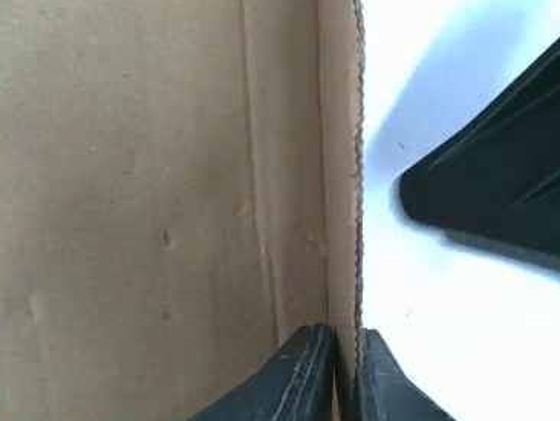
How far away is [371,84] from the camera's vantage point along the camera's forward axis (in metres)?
0.207

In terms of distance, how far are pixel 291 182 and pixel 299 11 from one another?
0.132 ft

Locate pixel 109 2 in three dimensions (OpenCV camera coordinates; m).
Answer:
(-0.037, -0.046, 0.142)

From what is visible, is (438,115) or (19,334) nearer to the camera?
(19,334)

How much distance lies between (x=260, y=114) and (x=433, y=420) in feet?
0.293

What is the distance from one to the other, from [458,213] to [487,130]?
2.0cm

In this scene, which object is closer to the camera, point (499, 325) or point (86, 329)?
point (86, 329)

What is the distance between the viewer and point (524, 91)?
0.131 metres

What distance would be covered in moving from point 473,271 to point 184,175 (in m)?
0.132

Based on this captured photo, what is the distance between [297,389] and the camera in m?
0.099

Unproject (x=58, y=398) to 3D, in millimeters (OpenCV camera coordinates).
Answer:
(-57, 49, 158)

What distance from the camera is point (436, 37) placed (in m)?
0.214

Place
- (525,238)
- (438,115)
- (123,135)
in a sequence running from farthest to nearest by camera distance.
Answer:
(438,115) > (123,135) > (525,238)

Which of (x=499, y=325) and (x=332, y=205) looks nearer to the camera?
(x=332, y=205)

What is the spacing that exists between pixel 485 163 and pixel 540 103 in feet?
0.059

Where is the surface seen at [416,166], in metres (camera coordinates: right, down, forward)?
(0.035, -0.012, 0.152)

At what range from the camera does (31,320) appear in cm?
15.4

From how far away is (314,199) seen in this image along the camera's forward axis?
0.153 metres

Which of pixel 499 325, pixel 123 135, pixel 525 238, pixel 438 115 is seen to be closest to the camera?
pixel 525 238

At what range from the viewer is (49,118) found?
0.145 metres

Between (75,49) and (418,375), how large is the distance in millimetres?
163

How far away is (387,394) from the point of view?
3.68 inches

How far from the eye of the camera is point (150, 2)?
14.3 centimetres
